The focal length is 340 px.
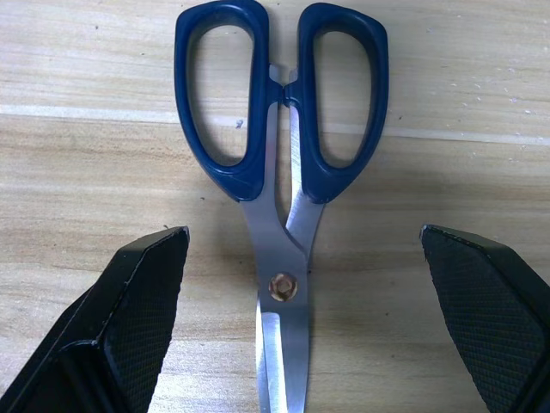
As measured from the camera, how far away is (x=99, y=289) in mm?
66

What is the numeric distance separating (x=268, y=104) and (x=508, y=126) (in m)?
0.11

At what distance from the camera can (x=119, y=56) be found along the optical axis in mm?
138

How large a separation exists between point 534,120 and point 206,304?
162 millimetres

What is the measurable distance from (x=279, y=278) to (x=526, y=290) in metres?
0.07

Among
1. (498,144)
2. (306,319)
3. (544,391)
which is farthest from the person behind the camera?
(498,144)

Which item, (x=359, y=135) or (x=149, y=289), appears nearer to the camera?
(x=149, y=289)

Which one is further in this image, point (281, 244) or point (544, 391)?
point (281, 244)

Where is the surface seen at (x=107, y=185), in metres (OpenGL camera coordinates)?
(-0.064, 0.009, -0.131)

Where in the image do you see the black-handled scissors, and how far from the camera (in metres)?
(284, 171), 0.132 metres

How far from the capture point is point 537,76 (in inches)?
6.00

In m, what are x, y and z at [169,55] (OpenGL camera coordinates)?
(-0.043, 0.063, -0.139)

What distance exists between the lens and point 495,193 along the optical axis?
0.14 m

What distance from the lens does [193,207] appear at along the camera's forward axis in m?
0.13

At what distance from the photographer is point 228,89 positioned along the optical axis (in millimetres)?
138

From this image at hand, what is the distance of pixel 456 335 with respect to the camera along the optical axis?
8.4 cm

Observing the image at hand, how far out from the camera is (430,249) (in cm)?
9.8

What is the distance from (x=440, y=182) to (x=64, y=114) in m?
0.16
